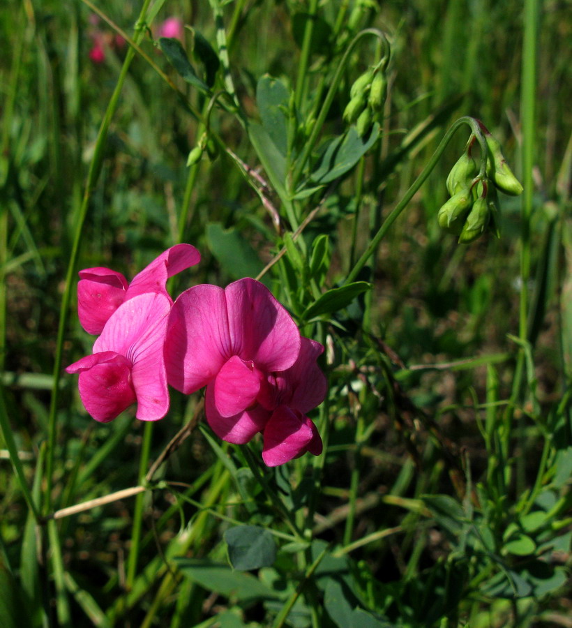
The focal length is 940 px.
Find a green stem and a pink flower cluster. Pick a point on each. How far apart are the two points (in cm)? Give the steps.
Green stem: at (138, 507), depth: about 18.5 cm
Pink flower cluster: at (199, 355), depth: about 12.6 cm
Gap across the image: about 3.7 cm
Depth gap = 18.5 - 12.6 = 5.9 cm
Distance = sqrt(gap across the image^2 + depth gap^2) = sqrt(3.7^2 + 5.9^2) = 7.0 cm
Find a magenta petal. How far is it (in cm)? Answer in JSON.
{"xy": [142, 349], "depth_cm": 12.6}
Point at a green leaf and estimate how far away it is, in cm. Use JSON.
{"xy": [224, 580], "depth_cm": 16.9}
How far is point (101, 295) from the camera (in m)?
0.136
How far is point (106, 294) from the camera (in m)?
0.136
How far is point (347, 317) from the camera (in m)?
0.156
